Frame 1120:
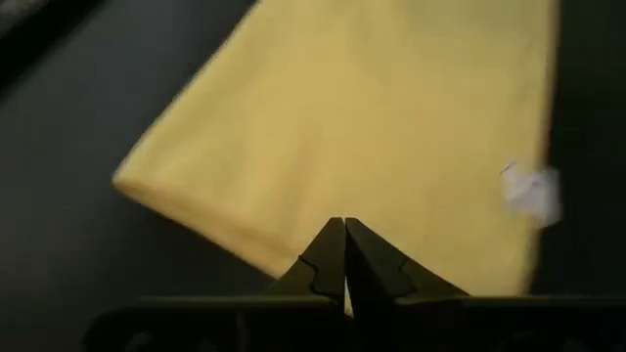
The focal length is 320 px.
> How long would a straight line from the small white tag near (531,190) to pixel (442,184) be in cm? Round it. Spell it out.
four centimetres
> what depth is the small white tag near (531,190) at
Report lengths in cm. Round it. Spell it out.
fourteen centimetres
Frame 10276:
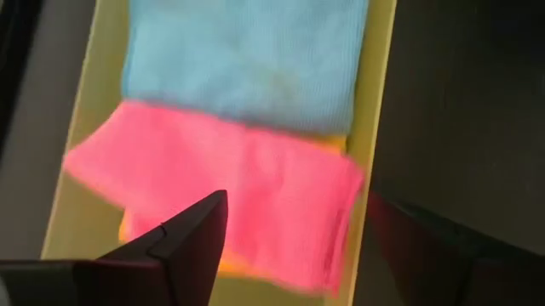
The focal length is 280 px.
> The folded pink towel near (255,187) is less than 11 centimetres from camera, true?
no
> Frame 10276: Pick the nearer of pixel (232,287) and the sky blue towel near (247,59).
the sky blue towel near (247,59)
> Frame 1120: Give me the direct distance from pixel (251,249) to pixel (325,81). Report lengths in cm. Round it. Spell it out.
eleven centimetres
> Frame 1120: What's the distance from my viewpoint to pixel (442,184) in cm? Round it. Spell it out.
fifteen centimetres
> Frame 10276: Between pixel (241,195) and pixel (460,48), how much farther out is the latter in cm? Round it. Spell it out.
four centimetres
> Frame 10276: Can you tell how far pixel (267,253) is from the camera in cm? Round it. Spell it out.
fifteen centimetres
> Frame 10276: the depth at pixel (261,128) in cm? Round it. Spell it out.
eighteen centimetres
